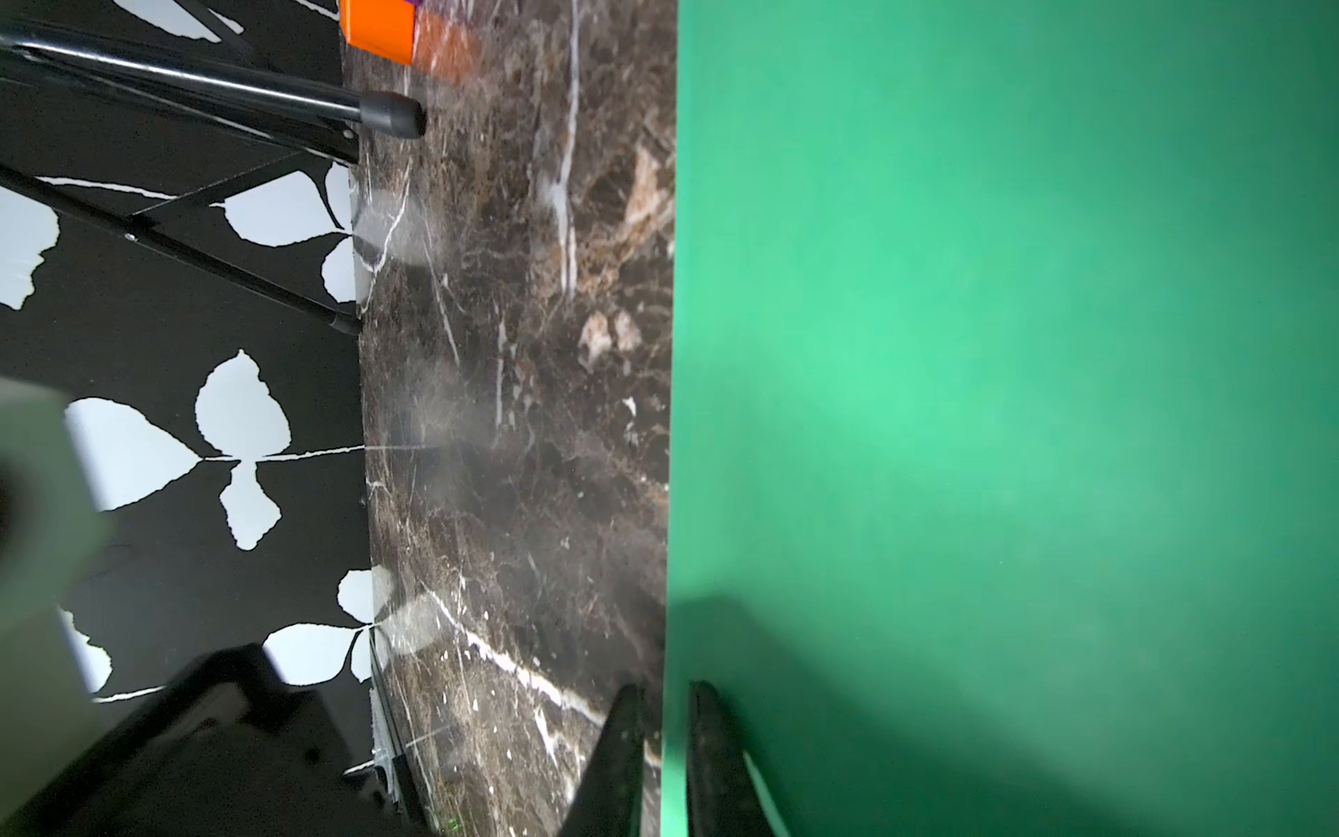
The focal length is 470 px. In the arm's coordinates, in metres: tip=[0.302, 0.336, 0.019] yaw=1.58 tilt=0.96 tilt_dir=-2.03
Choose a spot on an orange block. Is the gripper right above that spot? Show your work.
Orange block: at (365, 36)
Spot straight below the gripper: (694, 681)
Gap right in the image ≈ -0.211 m
Gap up in the image ≈ 0.217 m
Image right, in the arm's axes = (cos(yaw), sin(yaw)) = (cos(1.58), sin(1.58)) = (-0.009, 1.000)
Image up, in the arm's axes = (-sin(yaw), cos(yaw)) = (-1.000, -0.009)
Move = gap right × image right + gap up × image up = -0.211 × (-0.009, 1.000) + 0.217 × (-1.000, -0.009) = (-0.215, -0.213) m
Target = tip + move = (0.302, 0.336) + (-0.215, -0.213) = (0.087, 0.123) m
Length of the move = √((-0.215)² + (-0.213)²) = 0.303 m
Lined up (within 0.02 m)? 0.303 ≥ 0.02, so no
